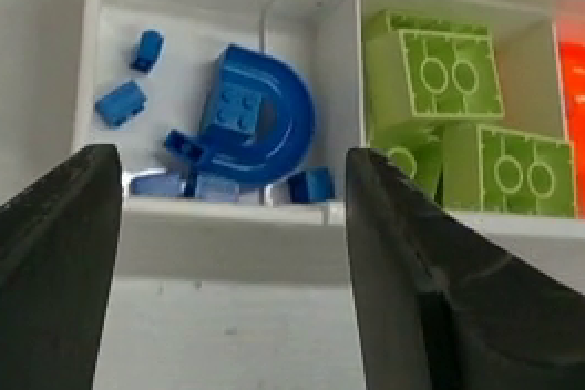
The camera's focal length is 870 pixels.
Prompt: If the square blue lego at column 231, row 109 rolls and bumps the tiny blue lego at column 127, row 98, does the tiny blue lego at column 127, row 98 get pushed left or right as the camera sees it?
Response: Left

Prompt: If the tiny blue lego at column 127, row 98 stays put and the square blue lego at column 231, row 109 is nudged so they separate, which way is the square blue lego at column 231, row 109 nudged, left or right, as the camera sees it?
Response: Right

